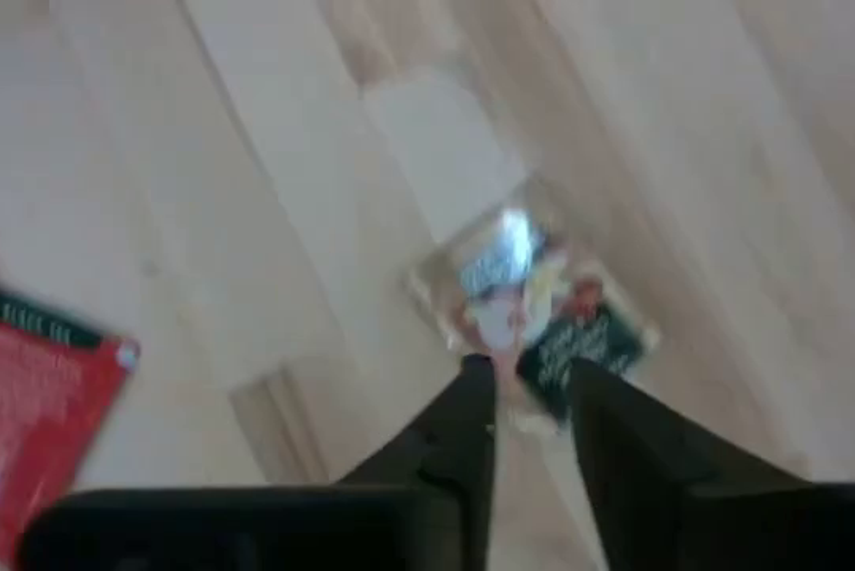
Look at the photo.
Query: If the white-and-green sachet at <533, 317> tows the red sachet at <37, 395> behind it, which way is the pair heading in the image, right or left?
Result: right
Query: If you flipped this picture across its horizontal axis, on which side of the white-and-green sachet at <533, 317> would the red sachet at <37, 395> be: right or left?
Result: left
